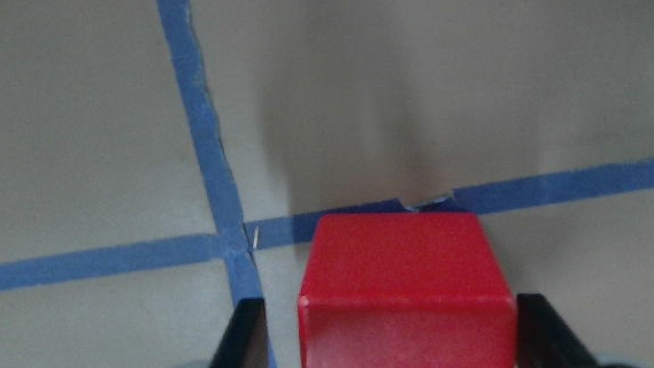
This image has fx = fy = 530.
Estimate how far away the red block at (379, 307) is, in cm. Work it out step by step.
True span ≈ 4.8 cm
Edge pixels: (298, 307), (515, 307)
Span in pixels = 515 - 298 = 217 px
Depth = focal length * true span / span in pixels = 530 * 4.8 / 217 = 11.7 cm
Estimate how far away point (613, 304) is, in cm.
16.9
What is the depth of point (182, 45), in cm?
15.9
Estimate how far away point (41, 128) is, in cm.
16.8
